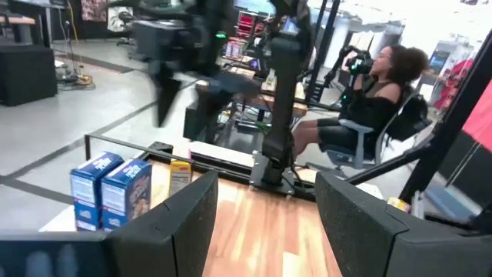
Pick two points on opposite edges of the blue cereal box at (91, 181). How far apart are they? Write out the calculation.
Real span ≈ 12.7 cm
Edge pixels: (76, 226), (102, 152)
Apparent span = √((102 - 76)² + (226 - 152)²) = 78 px
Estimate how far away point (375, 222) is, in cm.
6.5
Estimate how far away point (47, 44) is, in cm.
338.4
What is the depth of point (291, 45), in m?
0.487
